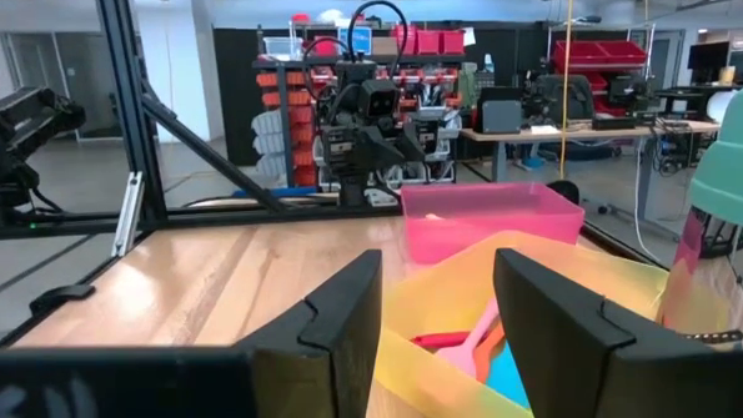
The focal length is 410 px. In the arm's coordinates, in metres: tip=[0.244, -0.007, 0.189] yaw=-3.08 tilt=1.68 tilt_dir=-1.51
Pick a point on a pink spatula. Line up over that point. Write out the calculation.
Pink spatula: at (463, 349)
Where the gripper would land: below the image
Gap right in the image ≈ 0.042 m
Gap up in the image ≈ 0.219 m
Image right, in the arm's axes = (cos(yaw), sin(yaw)) = (cos(-3.08), sin(-3.08)) = (-0.998, -0.062)
Image up, in the arm's axes = (-sin(yaw), cos(yaw)) = (0.062, -0.998)
Move = gap right · image right + gap up · image up = 0.042 · (-0.998, -0.062) + 0.219 · (0.062, -0.998) = (-0.028, -0.221) m
Goal = tip + move = (0.244, -0.007) + (-0.028, -0.221) = (0.216, -0.228) m
Distance to move = √((-0.028)² + (-0.221)²) = 0.223 m
Lined up before the move (within 0.02 m)? 0.223 ≥ 0.02, so no
